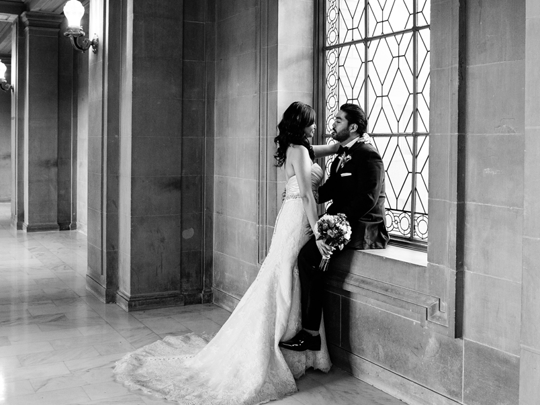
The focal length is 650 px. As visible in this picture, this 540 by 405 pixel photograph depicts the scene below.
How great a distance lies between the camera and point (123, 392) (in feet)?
16.0

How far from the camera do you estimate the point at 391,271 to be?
482cm

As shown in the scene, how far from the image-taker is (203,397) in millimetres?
4691

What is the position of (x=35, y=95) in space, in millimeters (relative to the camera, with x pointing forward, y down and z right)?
(13924, -2312, -5051)

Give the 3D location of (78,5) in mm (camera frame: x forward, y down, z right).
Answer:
(9170, -2783, -2703)

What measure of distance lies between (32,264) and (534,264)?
8928 millimetres

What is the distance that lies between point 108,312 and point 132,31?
10.4 ft

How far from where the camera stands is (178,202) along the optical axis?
7620 millimetres

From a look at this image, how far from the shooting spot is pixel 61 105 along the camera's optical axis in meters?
14.3

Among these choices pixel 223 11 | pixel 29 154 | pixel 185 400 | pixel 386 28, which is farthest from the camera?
pixel 29 154

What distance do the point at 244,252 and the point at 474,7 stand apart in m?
3.75

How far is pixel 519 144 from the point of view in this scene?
154 inches

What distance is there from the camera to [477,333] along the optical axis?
4169 millimetres

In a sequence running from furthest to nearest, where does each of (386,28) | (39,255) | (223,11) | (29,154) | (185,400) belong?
(29,154) → (39,255) → (223,11) → (386,28) → (185,400)

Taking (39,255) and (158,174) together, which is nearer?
(158,174)

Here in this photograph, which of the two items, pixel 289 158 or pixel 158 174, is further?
pixel 158 174

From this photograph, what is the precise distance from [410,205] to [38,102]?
10.8 metres

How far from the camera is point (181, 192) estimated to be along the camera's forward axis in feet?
25.1

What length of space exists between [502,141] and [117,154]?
5.01 metres

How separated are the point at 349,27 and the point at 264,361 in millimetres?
3133

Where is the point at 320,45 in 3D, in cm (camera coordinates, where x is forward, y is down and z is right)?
(645, -155, 49)

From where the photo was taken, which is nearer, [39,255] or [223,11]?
[223,11]

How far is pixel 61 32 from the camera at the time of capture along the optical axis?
14.2m
